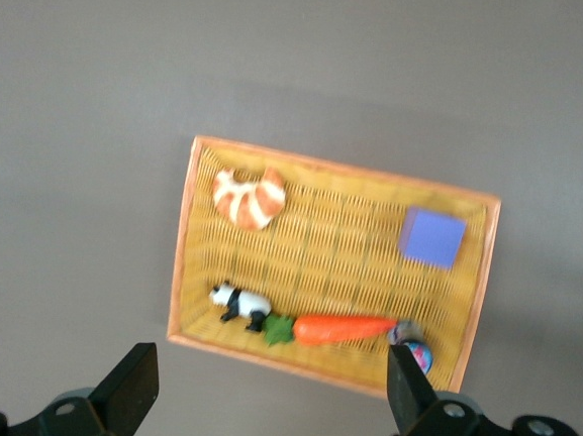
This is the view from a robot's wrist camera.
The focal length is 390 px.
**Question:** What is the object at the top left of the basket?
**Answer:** It is a toy croissant.

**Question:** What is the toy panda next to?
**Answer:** The toy panda is next to the leafy end of the carrot.

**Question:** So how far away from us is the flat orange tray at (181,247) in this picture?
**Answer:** 531 millimeters.

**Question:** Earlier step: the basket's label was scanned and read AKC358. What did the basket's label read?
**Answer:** It read AKC358.

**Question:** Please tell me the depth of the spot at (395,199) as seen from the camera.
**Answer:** 529 millimeters.

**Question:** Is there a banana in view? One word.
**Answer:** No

